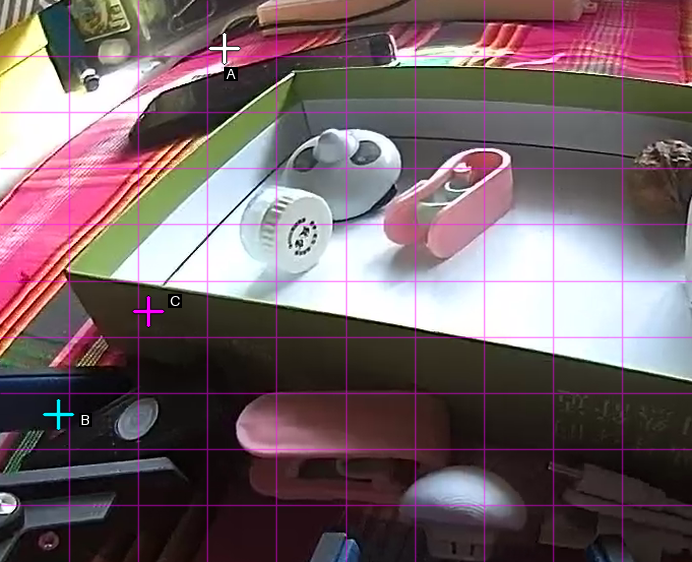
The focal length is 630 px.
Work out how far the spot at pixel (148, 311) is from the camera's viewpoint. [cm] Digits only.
17.5
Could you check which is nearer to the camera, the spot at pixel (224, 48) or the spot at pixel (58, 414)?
spot at pixel (58, 414)
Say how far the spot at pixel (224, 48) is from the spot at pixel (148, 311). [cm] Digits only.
39.1
